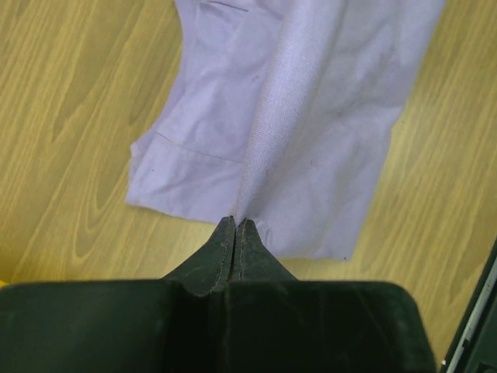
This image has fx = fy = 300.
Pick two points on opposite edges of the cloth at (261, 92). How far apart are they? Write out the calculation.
Physical span ≈ 22.9 cm
Edges: (180, 64), (389, 138)
Apparent span = √((389 − 180)² + (138 − 64)²) = 222 px
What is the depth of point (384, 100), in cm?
30.1
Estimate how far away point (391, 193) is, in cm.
30.9
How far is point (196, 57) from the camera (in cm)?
32.0
